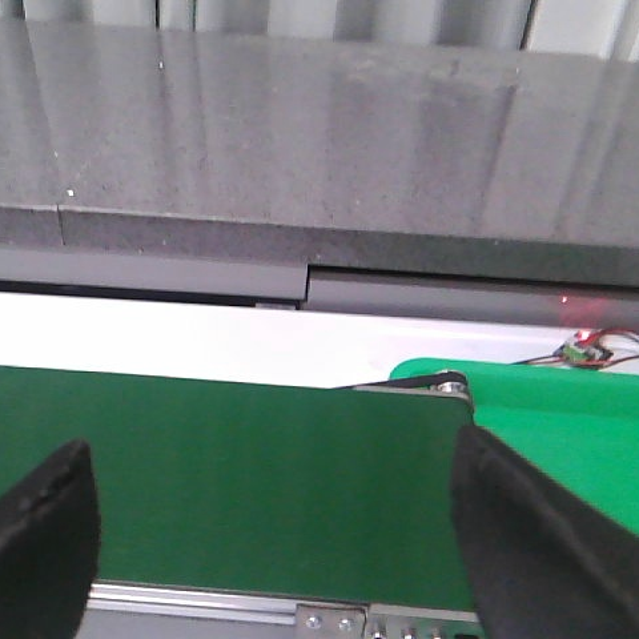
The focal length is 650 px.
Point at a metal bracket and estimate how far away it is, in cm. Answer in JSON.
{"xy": [314, 615], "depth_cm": 31.9}
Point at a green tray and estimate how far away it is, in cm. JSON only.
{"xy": [610, 435], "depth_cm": 50.4}
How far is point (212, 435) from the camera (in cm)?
39.8
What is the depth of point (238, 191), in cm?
60.5
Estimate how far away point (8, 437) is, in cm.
39.1
